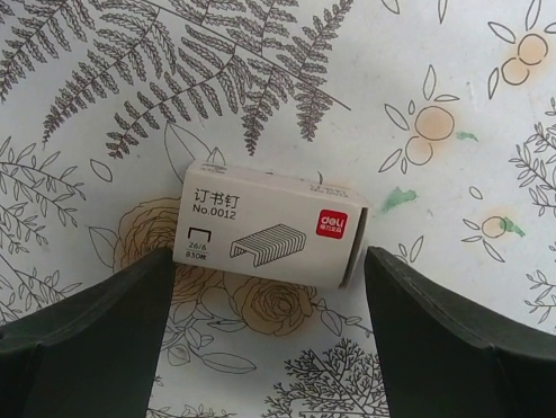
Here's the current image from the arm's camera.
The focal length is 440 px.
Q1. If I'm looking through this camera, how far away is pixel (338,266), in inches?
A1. Estimated at 5.5 in.

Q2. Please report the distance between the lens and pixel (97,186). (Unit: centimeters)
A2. Close to 14.6 cm.

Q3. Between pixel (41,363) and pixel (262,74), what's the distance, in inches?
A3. My estimate is 4.0 in.

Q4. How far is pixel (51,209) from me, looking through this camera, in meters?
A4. It's roughly 0.148 m from the lens.

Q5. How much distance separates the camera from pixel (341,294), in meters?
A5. Estimated at 0.160 m.

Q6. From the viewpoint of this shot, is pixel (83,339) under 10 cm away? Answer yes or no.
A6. Yes

